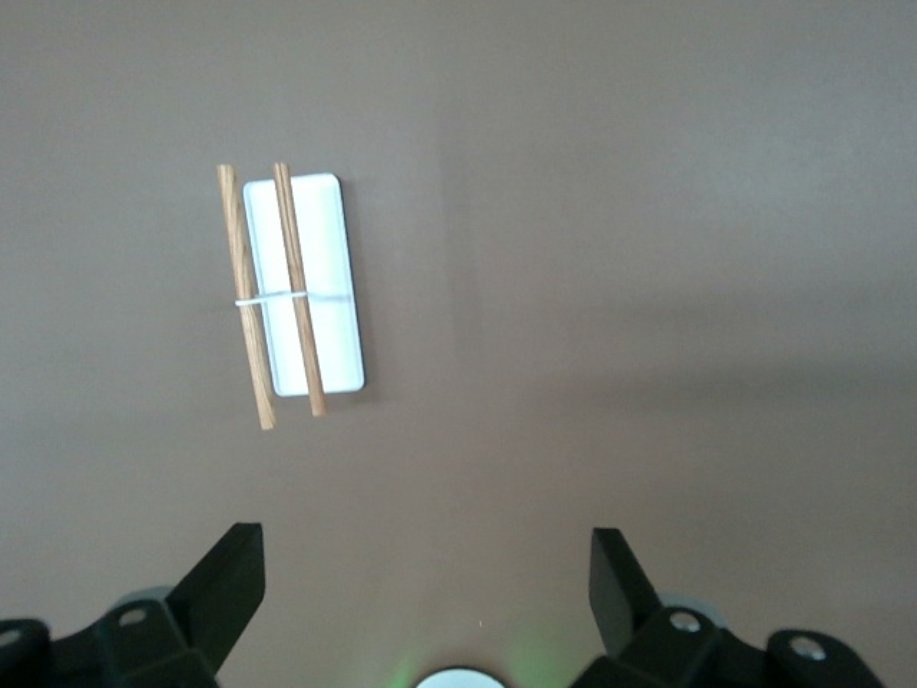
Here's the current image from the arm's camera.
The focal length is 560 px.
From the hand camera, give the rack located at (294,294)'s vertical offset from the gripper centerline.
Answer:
up 83 millimetres
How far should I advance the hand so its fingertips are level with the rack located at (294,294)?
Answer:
approximately 367 millimetres
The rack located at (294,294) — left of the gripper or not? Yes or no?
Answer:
yes
